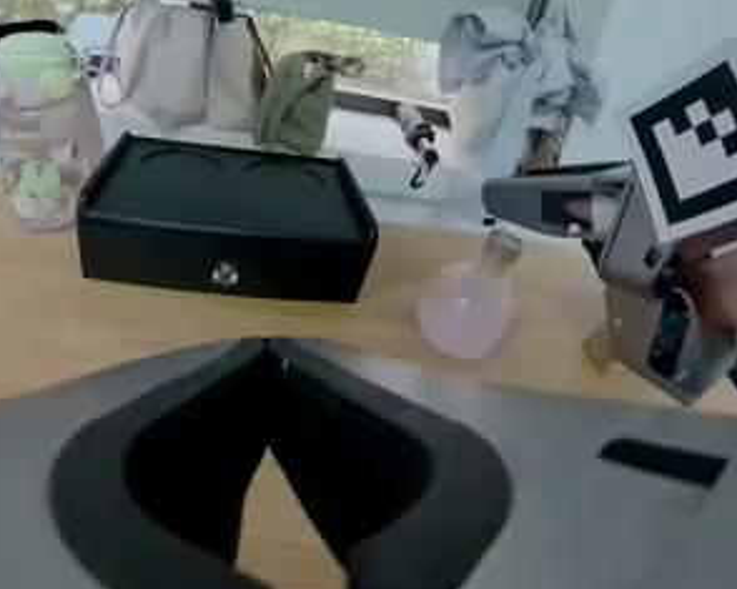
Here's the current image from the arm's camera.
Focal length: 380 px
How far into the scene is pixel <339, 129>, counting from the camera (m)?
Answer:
Estimated at 0.851 m.
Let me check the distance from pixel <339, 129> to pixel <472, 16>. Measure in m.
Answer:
Roughly 0.403 m in a straight line.
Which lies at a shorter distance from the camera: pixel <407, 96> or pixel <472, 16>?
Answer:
It looks like pixel <472, 16> is nearer.
